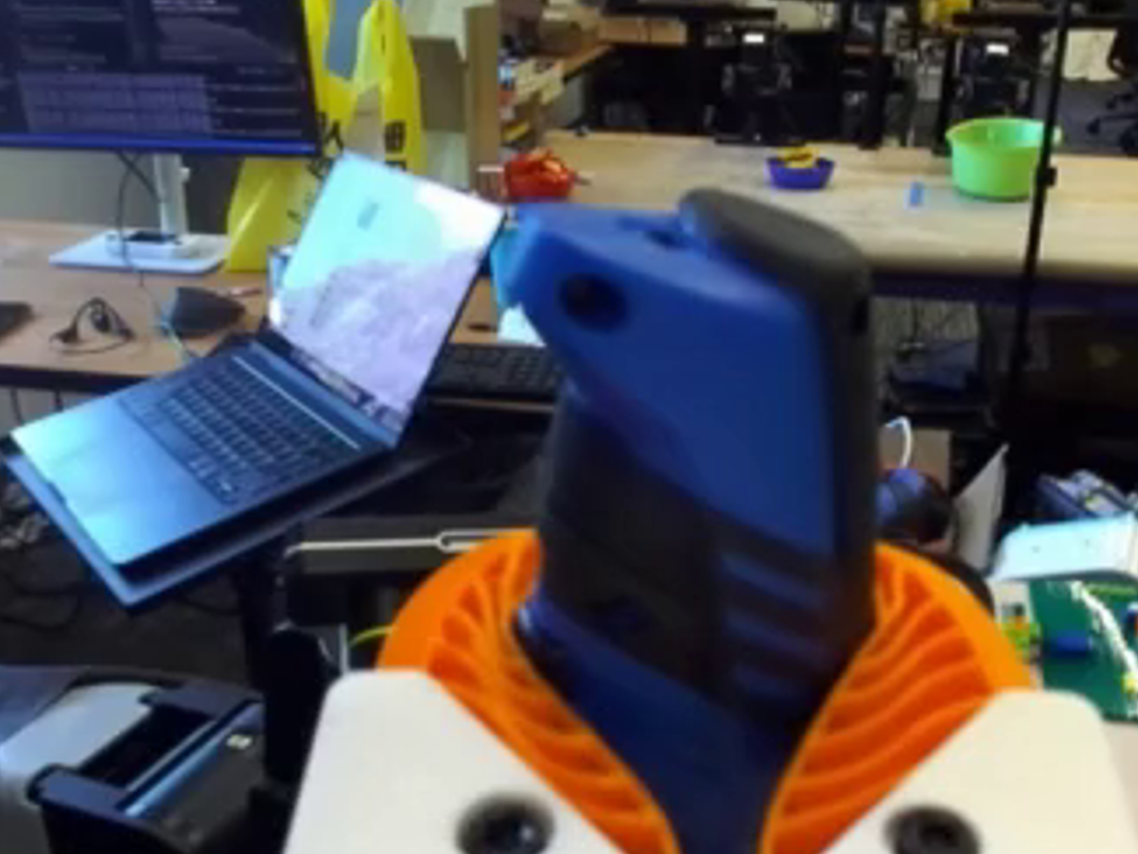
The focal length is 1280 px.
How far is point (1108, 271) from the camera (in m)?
2.02
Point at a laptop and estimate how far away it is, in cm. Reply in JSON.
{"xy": [271, 414], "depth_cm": 112.7}
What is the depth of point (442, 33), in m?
2.24
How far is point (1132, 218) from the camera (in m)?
2.28
